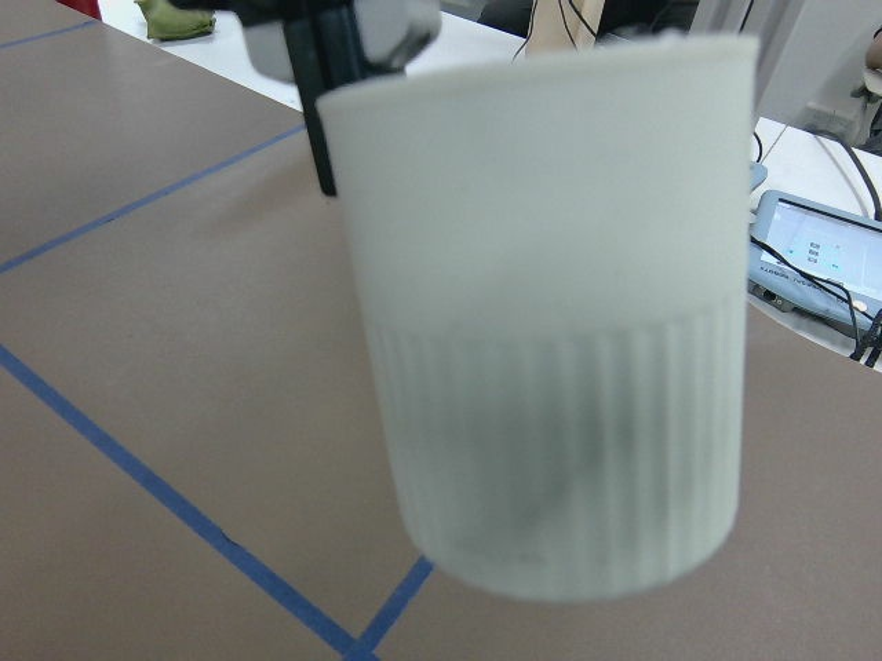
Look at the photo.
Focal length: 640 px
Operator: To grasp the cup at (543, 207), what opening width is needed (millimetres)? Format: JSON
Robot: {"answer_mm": 95}
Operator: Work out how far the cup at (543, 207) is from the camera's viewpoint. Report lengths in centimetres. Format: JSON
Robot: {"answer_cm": 13.2}
